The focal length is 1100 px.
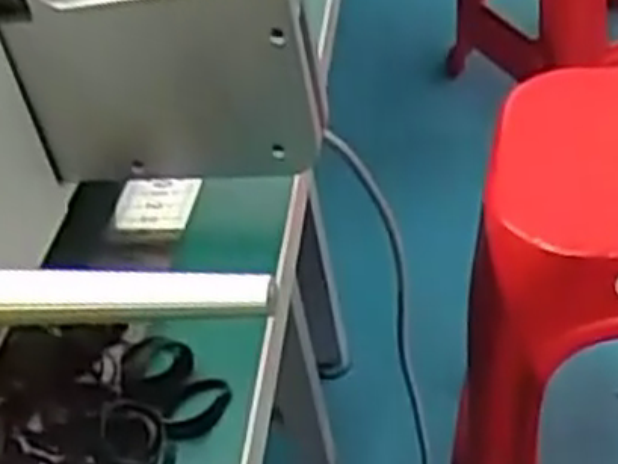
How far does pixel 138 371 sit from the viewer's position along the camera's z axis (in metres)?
0.443

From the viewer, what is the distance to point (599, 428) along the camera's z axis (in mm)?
1425

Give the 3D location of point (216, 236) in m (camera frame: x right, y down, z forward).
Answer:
(-0.044, 0.003, 0.549)

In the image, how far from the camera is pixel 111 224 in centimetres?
54.3

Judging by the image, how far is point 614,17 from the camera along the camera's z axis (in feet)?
6.799

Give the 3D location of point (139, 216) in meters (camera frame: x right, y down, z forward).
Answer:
(-0.079, -0.006, 0.537)

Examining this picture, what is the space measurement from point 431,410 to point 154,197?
995 millimetres

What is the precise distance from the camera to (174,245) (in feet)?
1.814

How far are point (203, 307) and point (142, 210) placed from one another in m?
0.323

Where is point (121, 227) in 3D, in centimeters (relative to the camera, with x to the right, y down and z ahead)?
(-8.8, -0.1, 54.5)

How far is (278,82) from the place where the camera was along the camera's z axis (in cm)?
47.2

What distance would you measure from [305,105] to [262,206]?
6.6cm

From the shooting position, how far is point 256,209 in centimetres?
52.7

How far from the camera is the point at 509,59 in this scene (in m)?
1.859

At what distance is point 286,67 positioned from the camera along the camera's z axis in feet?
1.529

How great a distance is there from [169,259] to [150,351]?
0.118 m
